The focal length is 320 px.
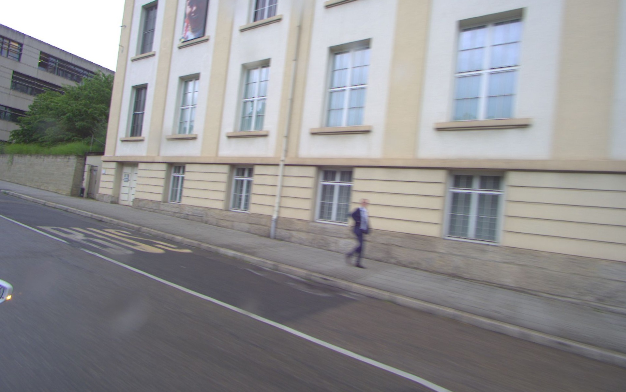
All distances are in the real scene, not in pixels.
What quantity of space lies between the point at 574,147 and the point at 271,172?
9.47m

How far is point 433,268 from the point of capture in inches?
366

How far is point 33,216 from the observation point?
1087 cm

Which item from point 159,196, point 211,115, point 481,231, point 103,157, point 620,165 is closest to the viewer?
point 620,165

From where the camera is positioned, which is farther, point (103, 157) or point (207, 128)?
point (103, 157)

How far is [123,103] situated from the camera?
1951 cm

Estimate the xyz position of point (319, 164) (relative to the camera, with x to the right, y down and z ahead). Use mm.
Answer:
(172, -1388, 11603)

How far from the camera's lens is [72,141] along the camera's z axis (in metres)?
26.8

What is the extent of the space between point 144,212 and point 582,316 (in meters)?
17.5

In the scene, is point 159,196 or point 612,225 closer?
point 612,225

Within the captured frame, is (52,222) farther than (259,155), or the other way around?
(259,155)

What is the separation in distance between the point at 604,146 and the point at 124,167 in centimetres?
2180

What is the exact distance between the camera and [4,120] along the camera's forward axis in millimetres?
40986

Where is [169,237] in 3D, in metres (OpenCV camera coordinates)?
(-4.55, 0.98, 10.11)

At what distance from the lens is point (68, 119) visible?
85.8 ft

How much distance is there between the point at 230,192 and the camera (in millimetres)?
14293

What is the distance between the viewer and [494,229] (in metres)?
9.08

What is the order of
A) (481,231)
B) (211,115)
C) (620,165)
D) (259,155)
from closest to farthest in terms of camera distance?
(620,165) < (481,231) < (259,155) < (211,115)

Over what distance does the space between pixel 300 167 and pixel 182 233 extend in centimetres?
473

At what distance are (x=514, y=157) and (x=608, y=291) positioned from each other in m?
3.61

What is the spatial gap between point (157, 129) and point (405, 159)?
44.8 feet

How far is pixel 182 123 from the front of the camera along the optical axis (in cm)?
1710

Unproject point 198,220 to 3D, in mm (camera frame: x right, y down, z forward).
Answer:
(-5356, 719, 14822)
